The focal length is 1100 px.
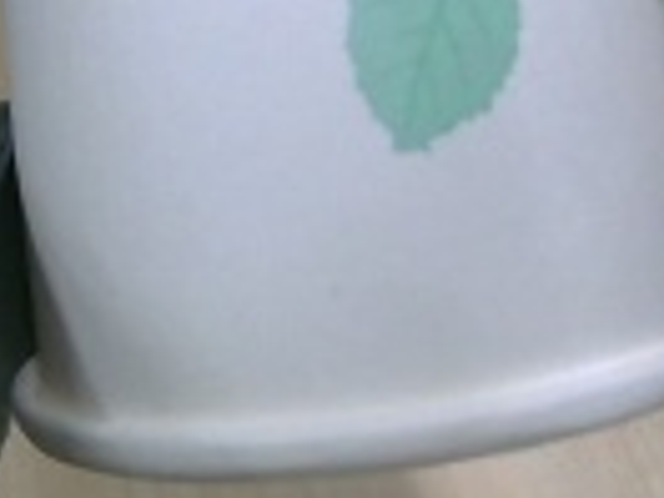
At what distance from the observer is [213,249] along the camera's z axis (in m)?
0.06

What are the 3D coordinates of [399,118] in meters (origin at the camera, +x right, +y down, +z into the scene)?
(0.004, -0.008, 0.062)

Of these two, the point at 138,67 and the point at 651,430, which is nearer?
the point at 138,67

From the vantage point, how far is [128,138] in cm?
6.5

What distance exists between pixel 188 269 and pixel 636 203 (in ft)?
0.09

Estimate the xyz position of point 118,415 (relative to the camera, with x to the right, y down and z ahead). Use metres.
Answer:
(-0.013, 0.010, 0.068)

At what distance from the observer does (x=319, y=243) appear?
63 mm

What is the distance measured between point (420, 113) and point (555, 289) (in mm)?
13

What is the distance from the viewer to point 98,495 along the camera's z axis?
0.19 metres

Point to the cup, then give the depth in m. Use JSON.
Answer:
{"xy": [344, 12], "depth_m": 0.061}

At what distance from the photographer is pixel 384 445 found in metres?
0.06

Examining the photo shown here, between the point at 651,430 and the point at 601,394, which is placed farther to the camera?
the point at 651,430

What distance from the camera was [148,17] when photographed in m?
0.06

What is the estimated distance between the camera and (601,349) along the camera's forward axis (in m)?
0.07

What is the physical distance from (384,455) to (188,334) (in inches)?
0.52

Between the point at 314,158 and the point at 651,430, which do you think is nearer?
the point at 314,158

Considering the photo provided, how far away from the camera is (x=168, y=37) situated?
6.3cm
